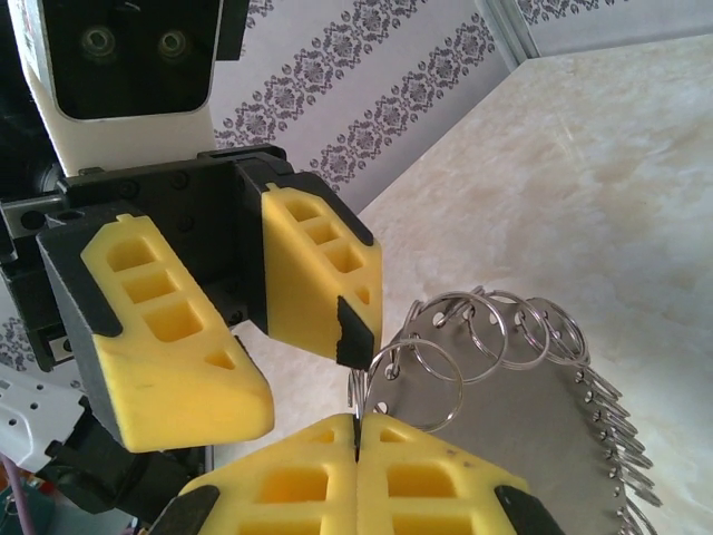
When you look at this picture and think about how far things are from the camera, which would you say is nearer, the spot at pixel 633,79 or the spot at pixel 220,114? the spot at pixel 633,79
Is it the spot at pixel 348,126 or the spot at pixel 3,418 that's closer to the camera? the spot at pixel 3,418
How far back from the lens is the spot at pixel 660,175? 36.4 cm
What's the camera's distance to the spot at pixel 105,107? 12.2 cm
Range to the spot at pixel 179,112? 13.6 cm
